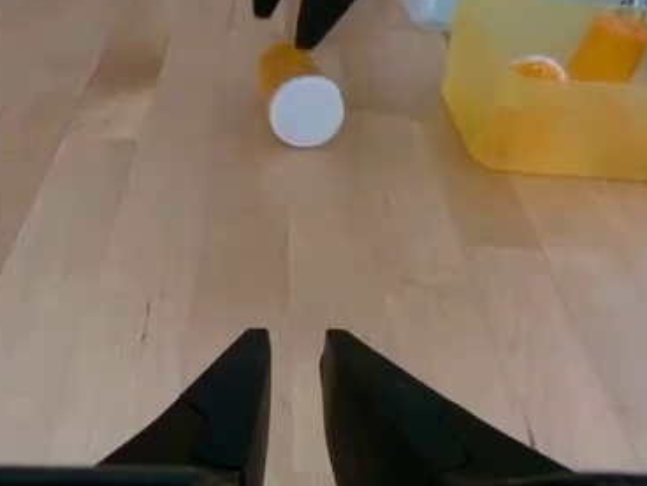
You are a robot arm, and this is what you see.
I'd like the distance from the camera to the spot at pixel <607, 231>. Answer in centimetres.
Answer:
35.9 cm
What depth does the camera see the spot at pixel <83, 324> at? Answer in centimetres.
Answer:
24.4 cm
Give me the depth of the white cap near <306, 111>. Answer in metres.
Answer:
0.355 m
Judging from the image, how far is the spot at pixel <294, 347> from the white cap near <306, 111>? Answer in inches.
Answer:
6.4 in
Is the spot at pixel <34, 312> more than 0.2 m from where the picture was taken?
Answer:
Yes
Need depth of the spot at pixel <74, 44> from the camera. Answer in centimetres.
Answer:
42.9 cm
